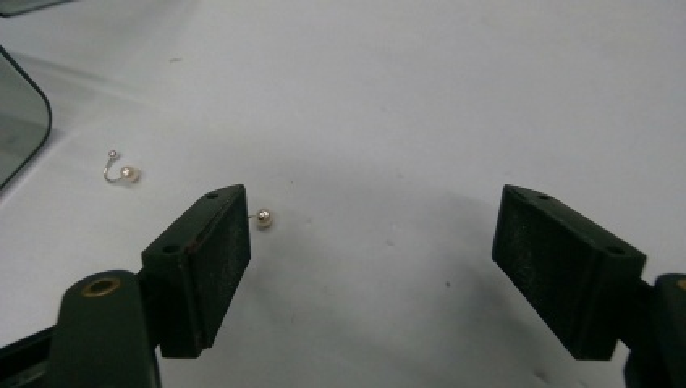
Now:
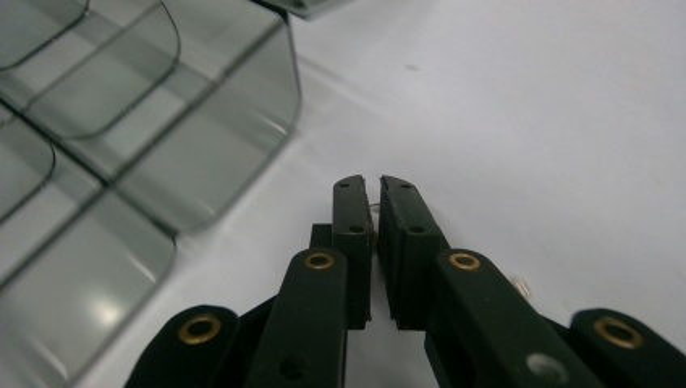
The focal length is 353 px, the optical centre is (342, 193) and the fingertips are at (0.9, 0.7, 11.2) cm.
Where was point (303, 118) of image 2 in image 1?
[64, 120]
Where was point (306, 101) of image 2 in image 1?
[68, 104]
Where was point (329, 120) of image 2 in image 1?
[92, 117]
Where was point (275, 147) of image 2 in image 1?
[34, 150]
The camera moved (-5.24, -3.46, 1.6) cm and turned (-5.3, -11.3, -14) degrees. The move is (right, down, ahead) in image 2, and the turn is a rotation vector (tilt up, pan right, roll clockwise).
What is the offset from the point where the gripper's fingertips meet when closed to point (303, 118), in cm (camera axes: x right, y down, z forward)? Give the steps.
Same point in image 1: (64, 120)
Lens distortion: small
Without the rotation = (64, 120) rotated by (5.3, 11.3, 14) degrees = (182, 44)
Disparity in x = 182 - 303 = -121 px
Pixels from centre = 182 - 342 = -160 px
Depth = (focal length · move right - pixels from centre · move ahead) / disparity = (353 · (-5.24) - (-160) · 1.6) / (-121) = (-1849.72 - (-256)) / (-121) = -1593.72 / (-121) = 13.2 cm
Right of the camera = (x - centre x) · depth / focal length = (303 - 342) · 13.2 / 353 = -1.5 cm
Down from the camera = (y - centre y) · depth / focal length = (118 - 193) · 13.2 / 353 = -2.8 cm
Offset = (right, down, depth) - fingertips = (-1.5, -2.8, 13.2) - (0.9, 0.7, 11.2) = (-2.4, -3.5, 2.0) cm
Is that point where the fingertips would close? no
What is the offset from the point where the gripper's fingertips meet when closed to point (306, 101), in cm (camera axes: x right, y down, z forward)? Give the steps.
Same point in image 1: (68, 104)
Lens distortion: small
Without the rotation = (68, 104) rotated by (5.3, 11.3, 14) degrees = (188, 30)
Disparity in x = 188 - 306 = -118 px
Pixels from centre = 188 - 342 = -154 px
Depth = (focal length · move right - pixels from centre · move ahead) / disparity = (353 · (-5.24) - (-154) · 1.6) / (-118) = (-1849.72 - (-246.4)) / (-118) = -1603.32 / (-118) = 13.6 cm
Right of the camera = (x - centre x) · depth / focal length = (306 - 342) · 13.6 / 353 = -1.4 cm
Down from the camera = (y - centre y) · depth / focal length = (101 - 193) · 13.6 / 353 = -3.5 cm
Offset = (right, down, depth) - fingertips = (-1.4, -3.5, 13.6) - (0.9, 0.7, 11.2) = (-2.3, -4.2, 2.4) cm
Is that point where the fingertips would close? no
